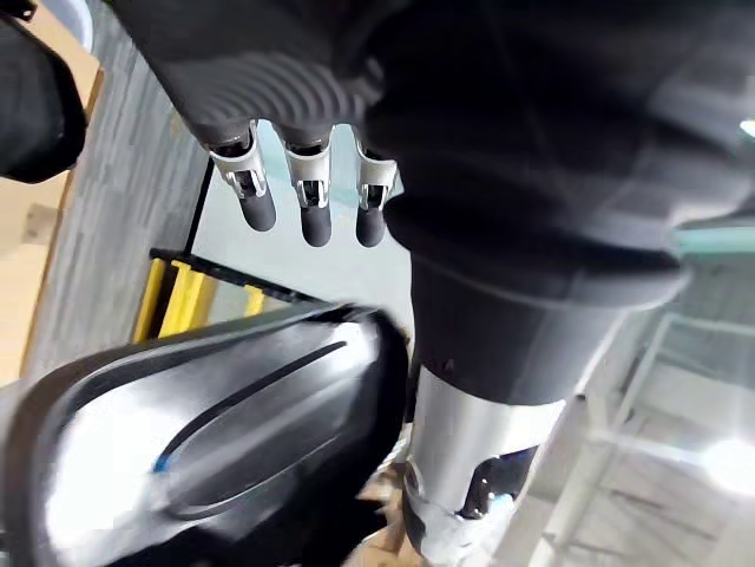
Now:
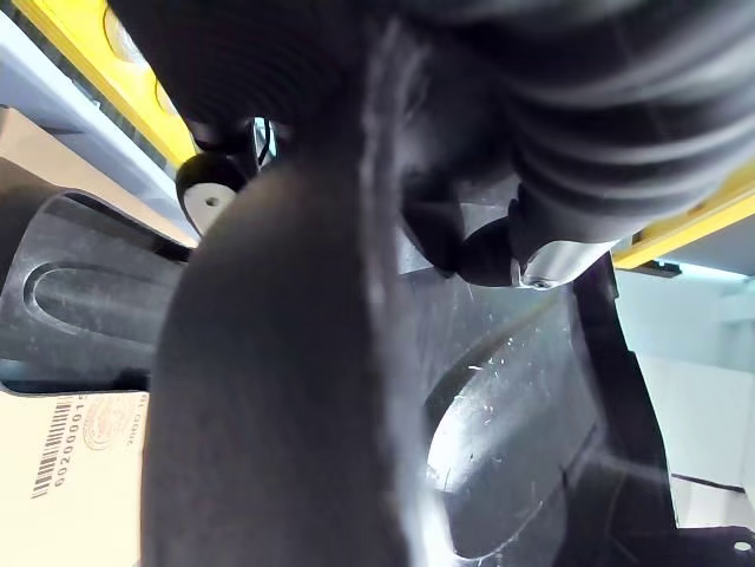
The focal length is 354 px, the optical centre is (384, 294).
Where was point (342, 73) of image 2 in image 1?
moved
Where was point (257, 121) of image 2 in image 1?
on the gripper
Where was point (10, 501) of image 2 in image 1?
out of view
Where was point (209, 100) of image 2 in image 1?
on the gripper
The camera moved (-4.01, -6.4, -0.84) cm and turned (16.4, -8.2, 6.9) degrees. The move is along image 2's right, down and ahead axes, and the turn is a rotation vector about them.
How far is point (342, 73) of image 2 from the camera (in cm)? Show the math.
Match in image 1: it moved, so can't triangulate
Estimated depth ≈ 6.6 cm
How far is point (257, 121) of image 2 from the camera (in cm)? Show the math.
Match in image 1: it moves with the camera, so can't triangulate
Estimated depth ≈ 8.1 cm
